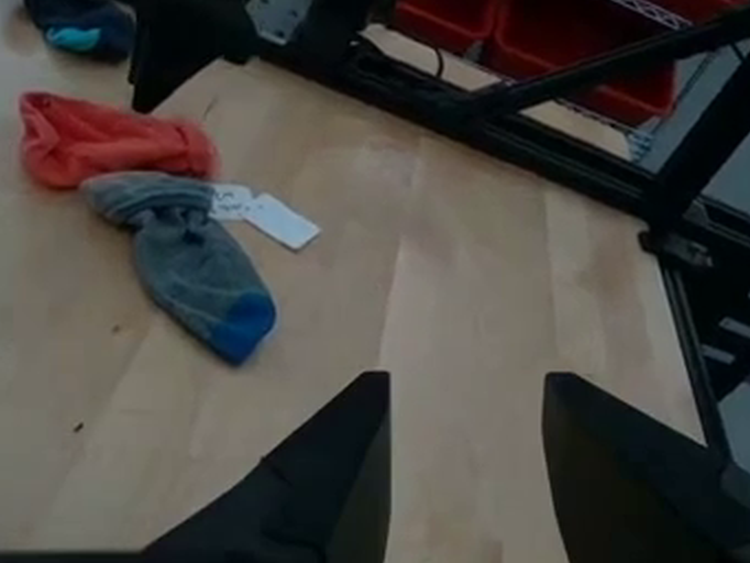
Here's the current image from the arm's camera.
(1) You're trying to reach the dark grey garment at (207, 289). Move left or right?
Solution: left
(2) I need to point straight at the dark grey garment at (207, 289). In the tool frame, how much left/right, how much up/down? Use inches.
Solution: 4.9 inches left, 3.4 inches down
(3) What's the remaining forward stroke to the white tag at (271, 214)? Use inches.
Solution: 15.2 inches
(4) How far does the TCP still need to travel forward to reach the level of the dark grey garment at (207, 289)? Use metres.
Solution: 0.283 metres
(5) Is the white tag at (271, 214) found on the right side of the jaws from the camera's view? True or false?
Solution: false
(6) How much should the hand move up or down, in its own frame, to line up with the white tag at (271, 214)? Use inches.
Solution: 2.7 inches down
